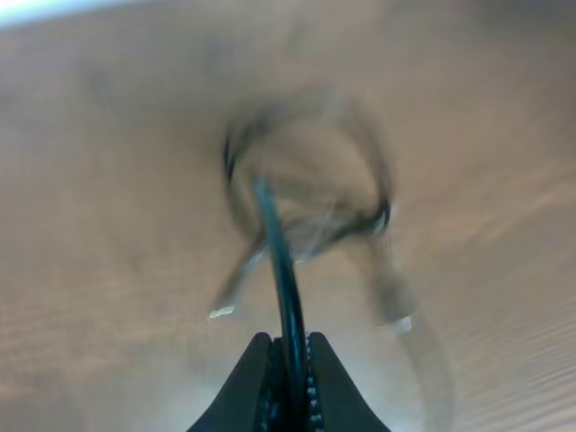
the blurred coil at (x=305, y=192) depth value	36 cm.
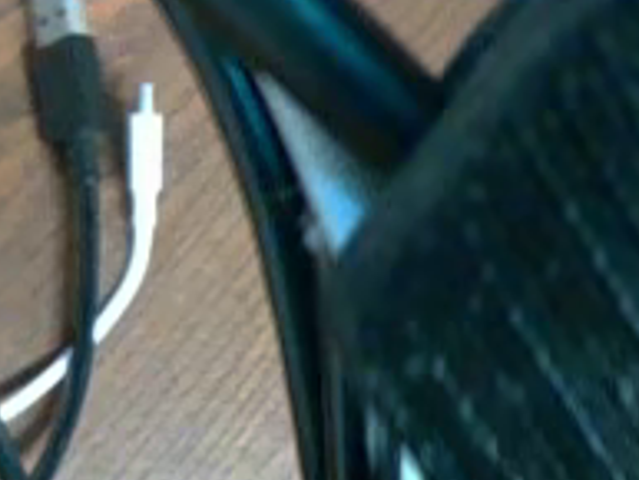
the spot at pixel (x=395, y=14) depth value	28 cm.
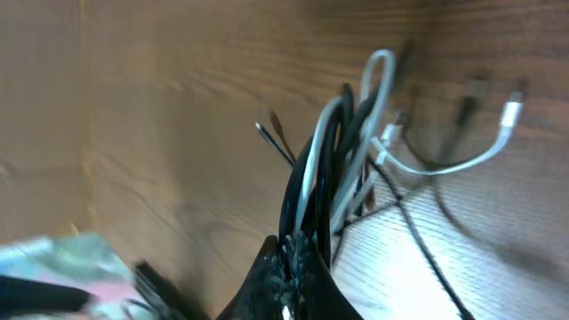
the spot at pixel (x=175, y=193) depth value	52 cm.
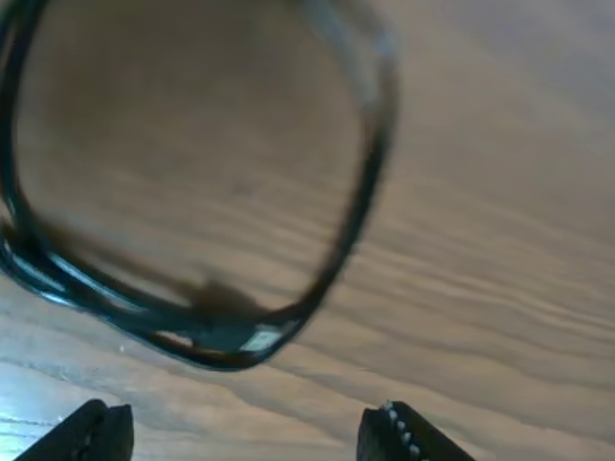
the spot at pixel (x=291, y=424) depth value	21 cm.
